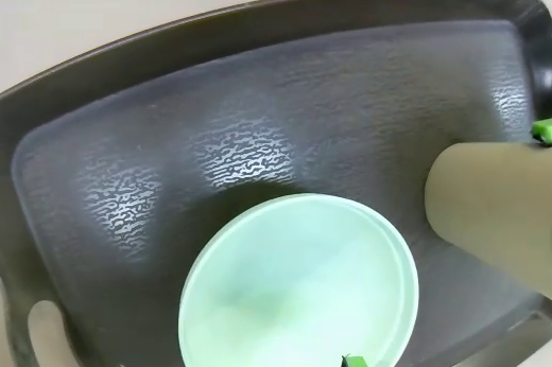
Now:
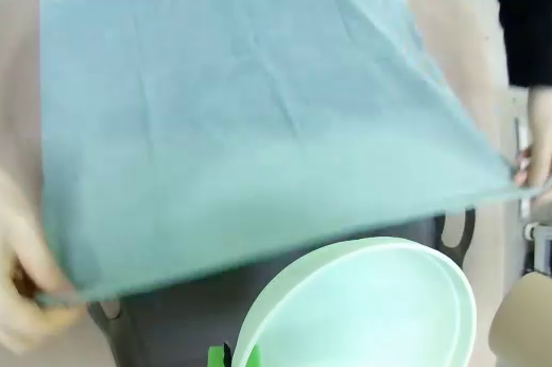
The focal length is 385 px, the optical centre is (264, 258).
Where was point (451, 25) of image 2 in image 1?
out of view
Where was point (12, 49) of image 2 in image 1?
out of view
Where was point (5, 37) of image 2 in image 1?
out of view
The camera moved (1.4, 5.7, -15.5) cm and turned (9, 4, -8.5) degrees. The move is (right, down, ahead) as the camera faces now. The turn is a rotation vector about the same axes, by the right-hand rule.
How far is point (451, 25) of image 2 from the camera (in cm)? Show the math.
Match in image 1: out of view, so can't triangulate
Estimated depth ≈ 39.4 cm
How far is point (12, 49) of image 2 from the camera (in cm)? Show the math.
Match in image 1: out of view, so can't triangulate
Estimated depth ≈ 27.6 cm
